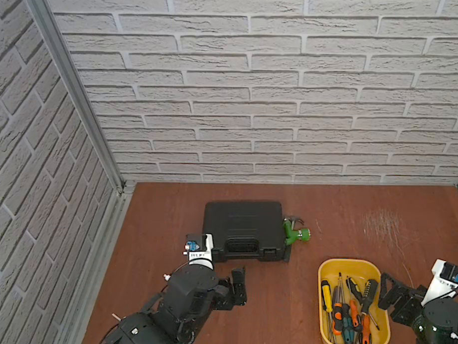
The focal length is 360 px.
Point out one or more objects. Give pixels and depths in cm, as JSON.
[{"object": "green plastic nozzle tool", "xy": [292, 235], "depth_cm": 106.6}]
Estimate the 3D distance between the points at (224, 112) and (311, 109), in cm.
25.5
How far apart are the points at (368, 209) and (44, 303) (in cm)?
94.4
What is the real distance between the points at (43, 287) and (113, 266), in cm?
19.2
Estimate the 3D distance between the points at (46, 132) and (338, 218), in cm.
83.2
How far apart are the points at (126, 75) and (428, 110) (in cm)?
85.1
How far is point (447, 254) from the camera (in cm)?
106.7
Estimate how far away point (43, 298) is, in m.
0.87
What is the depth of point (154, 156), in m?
1.19
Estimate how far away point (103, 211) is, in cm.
119.4
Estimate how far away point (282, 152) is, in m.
1.17
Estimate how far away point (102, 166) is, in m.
1.17
